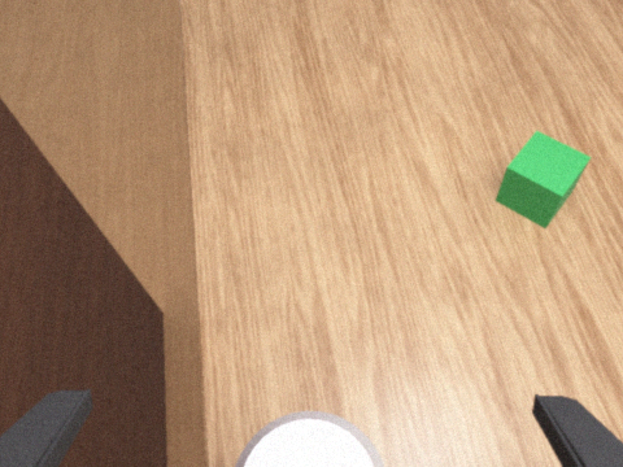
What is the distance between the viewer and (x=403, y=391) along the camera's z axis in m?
0.330

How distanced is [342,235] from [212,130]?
141mm

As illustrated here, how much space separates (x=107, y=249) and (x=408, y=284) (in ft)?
2.563

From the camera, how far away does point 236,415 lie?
0.330 metres

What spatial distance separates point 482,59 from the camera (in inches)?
18.27

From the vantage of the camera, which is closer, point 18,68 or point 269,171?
point 269,171

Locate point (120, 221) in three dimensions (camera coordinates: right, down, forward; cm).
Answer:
(-49.2, -3.2, 146.2)

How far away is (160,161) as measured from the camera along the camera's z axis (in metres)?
1.555

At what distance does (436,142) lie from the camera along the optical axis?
42.3 centimetres

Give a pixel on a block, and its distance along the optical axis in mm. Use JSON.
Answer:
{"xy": [541, 178], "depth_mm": 353}

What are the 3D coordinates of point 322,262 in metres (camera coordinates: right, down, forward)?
(0.007, 0.019, 0.378)

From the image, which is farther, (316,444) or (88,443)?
(88,443)

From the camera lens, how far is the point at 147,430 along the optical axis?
1060 mm

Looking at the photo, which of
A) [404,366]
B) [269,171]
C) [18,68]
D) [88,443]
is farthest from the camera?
[18,68]

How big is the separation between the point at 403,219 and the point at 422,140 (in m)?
0.072

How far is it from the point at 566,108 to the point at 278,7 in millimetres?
265

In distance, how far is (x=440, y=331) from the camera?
1.137 feet

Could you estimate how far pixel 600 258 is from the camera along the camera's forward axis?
363mm
